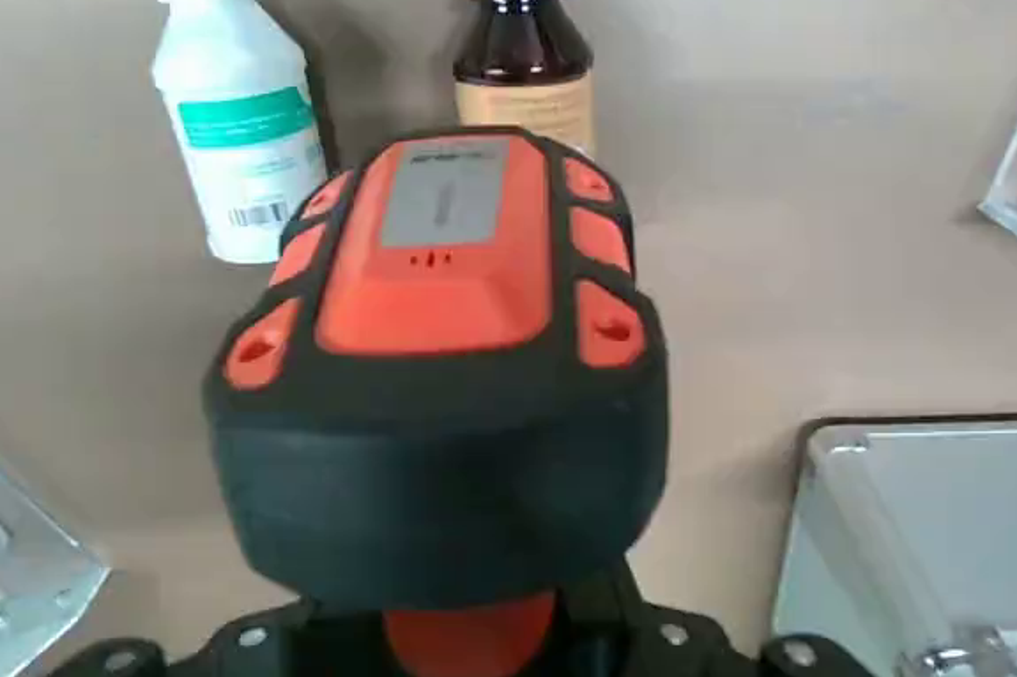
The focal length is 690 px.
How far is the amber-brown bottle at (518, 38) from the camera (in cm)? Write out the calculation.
Actual span ~ 3.5 cm
Endpoints: (466, 38), (582, 38)
Span in pixels = 582 - 466 = 116 px
Distance from the camera = focal length * actual span / span in pixels = 690 * 3.5 / 116 = 20.8 cm
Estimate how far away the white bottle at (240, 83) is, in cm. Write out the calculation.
Actual span ~ 4.3 cm
Endpoints: (167, 108), (305, 63)
Span in pixels = sqrt((305 - 167)**2 + (108 - 63)**2) = 145 px
Distance from the camera = focal length * actual span / span in pixels = 690 * 4.3 / 145 = 20.5 cm
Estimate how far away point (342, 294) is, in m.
0.09
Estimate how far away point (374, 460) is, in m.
0.07
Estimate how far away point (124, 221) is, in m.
0.27
